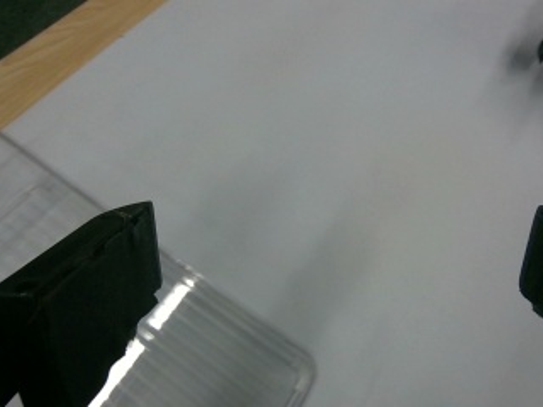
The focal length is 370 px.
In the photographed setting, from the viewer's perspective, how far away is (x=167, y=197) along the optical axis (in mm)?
293

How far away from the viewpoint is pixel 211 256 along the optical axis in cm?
27.0

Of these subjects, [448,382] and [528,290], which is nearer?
[528,290]

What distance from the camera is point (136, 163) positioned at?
0.307m

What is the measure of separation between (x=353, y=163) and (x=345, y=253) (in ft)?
0.260

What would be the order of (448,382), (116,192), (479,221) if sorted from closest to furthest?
(448,382)
(479,221)
(116,192)

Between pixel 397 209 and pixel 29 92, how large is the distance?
33.4cm

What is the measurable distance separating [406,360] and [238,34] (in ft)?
1.076

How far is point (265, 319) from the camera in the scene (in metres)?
0.249

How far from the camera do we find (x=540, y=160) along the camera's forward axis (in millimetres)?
296

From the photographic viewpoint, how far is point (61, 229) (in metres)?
0.282

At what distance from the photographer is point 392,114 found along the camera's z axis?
323 mm

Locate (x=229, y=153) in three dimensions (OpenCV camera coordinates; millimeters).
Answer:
(-33, -41, 309)

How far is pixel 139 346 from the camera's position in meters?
0.244

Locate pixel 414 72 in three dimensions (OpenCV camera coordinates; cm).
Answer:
(14.0, -12.8, 34.6)

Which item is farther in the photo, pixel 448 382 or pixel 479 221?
pixel 479 221

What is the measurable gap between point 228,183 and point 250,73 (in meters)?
0.119

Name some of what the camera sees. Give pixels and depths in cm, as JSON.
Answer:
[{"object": "tray", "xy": [201, 348], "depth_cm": 24.2}]
